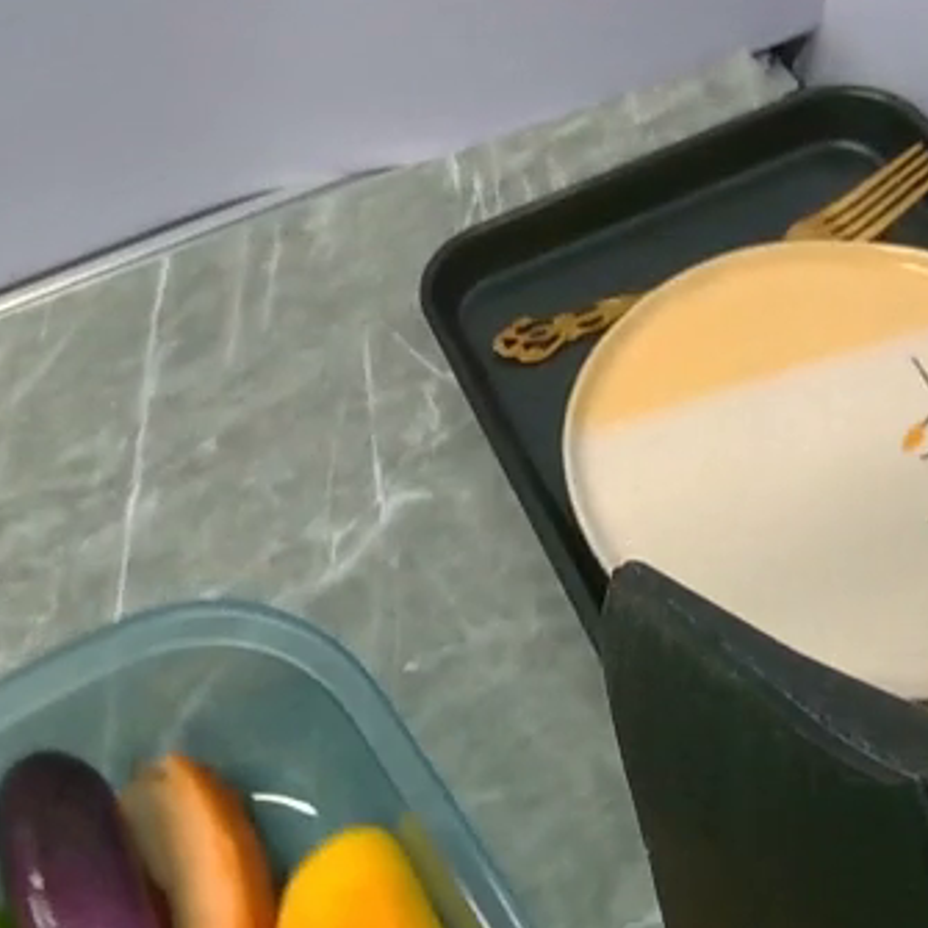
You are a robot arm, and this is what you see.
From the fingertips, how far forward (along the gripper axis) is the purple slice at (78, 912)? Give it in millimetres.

24 mm

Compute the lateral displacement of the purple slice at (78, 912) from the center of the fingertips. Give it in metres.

left by 0.070 m

